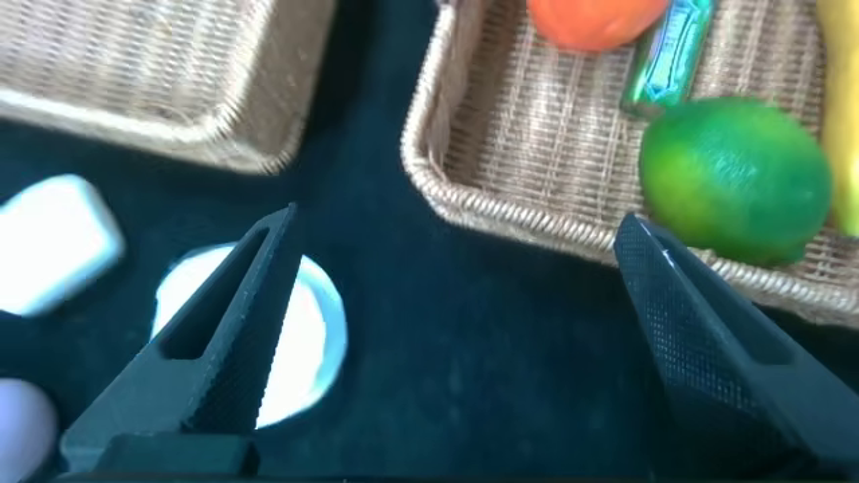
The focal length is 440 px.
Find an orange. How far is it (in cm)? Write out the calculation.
Location: (588, 26)
Edges: (536, 26), (648, 26)
Size in the image = 648 − 536 = 112 px
Physical size ≈ 5.3 cm
Distance = focal length × physical size / size in the image = 440 × 5.3 / 112 = 20.8 cm
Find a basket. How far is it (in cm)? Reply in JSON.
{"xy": [520, 138], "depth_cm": 24.9}
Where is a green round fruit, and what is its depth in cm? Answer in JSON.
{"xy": [734, 173], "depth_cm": 17.1}
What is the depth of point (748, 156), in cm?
17.0
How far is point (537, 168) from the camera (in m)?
0.246
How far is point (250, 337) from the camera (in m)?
0.091
